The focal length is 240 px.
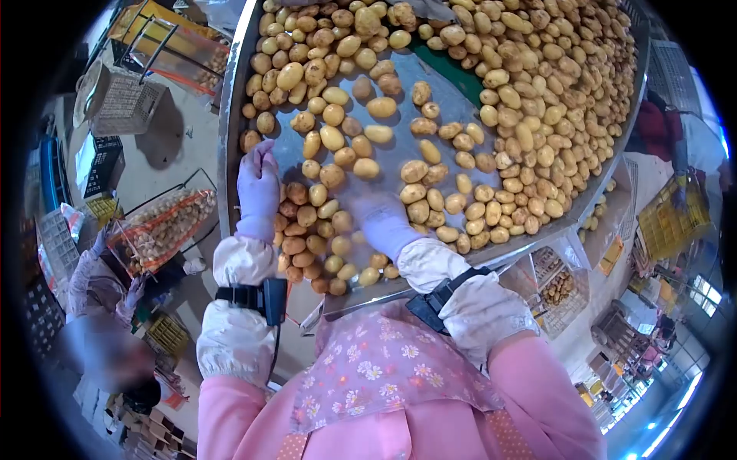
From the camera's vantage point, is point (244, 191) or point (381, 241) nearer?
point (244, 191)

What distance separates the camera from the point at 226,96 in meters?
0.297

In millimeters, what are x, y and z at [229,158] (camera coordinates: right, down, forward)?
(-276, -157, 351)

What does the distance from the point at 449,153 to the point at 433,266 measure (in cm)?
26.4

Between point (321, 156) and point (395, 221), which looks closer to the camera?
point (395, 221)

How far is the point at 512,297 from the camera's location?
0.965 feet

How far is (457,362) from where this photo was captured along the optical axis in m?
0.248

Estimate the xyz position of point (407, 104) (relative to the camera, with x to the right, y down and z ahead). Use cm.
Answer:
(5.6, -27.3, 40.1)

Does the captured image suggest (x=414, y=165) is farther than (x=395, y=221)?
Yes

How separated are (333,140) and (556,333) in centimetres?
146.6

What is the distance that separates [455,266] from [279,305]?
10.31 inches

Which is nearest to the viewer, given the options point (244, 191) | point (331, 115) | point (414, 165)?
point (244, 191)

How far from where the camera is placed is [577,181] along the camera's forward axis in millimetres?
437

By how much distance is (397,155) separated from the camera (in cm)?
44.4

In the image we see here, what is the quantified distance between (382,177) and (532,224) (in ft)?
1.181

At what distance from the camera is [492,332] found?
27.3cm

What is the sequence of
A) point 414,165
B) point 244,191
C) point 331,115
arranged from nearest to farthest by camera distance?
point 244,191, point 331,115, point 414,165

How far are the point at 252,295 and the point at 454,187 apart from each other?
1.419 feet

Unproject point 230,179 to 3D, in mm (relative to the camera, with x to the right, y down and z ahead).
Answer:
(-280, -120, 368)

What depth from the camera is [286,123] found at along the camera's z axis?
400mm

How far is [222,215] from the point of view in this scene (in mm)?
383

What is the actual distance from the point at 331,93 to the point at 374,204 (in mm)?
228

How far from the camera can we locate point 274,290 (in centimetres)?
30.2
